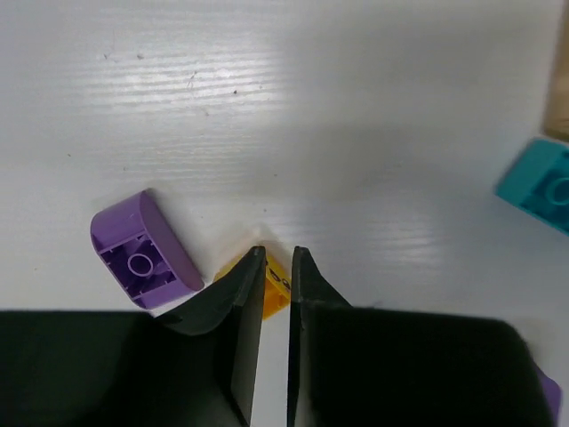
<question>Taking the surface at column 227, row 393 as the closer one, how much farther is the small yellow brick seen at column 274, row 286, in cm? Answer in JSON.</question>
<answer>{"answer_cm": 11.6}</answer>
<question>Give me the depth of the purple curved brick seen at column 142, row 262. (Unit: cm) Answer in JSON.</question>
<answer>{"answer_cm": 18.2}</answer>
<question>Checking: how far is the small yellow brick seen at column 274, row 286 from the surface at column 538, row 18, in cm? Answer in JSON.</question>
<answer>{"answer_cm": 17.0}</answer>
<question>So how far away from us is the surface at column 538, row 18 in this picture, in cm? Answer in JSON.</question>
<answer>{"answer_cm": 14.9}</answer>
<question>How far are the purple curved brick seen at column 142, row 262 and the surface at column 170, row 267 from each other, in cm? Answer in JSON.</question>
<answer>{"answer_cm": 1.8}</answer>
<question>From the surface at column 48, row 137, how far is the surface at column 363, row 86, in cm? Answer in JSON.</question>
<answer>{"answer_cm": 15.9}</answer>
